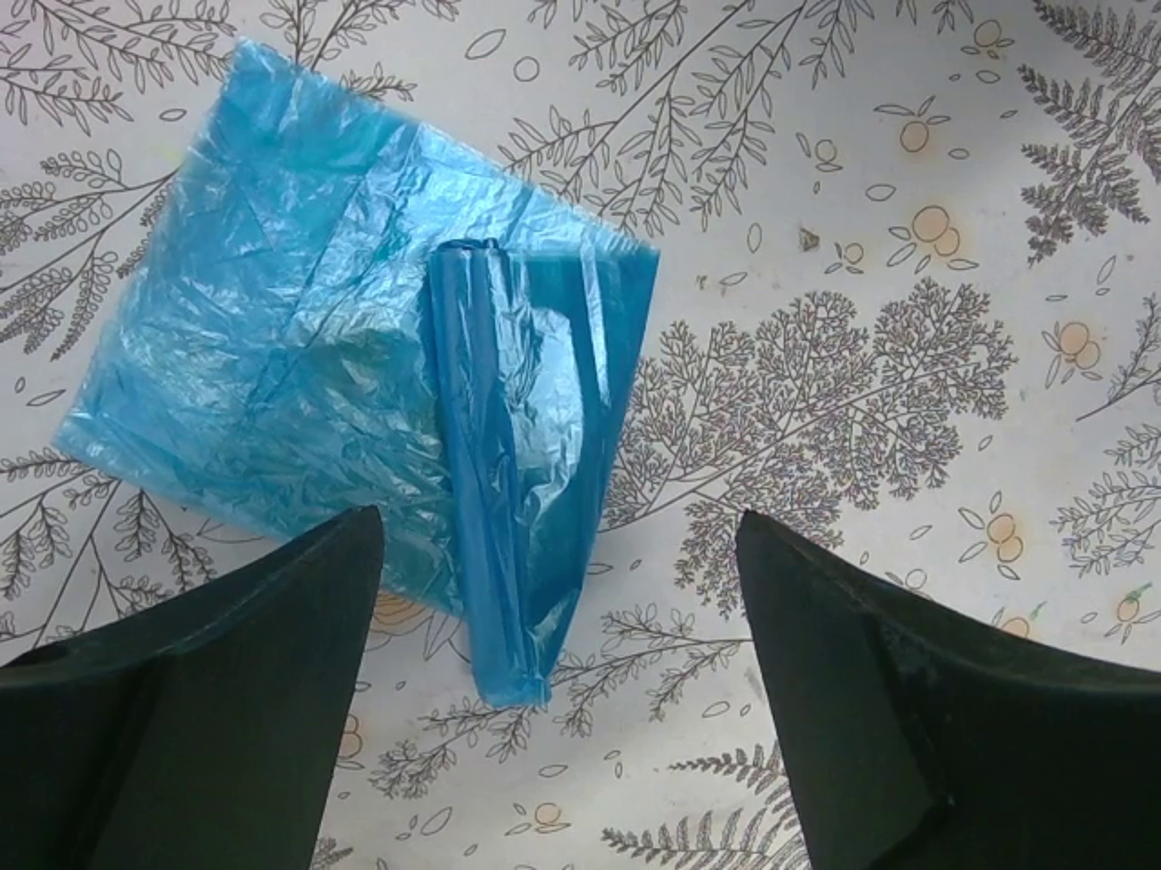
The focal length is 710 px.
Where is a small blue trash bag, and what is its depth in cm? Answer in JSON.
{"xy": [312, 354], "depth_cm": 17.6}
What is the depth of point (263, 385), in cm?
17.5
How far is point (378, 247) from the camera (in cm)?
17.5
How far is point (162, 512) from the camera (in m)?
0.179
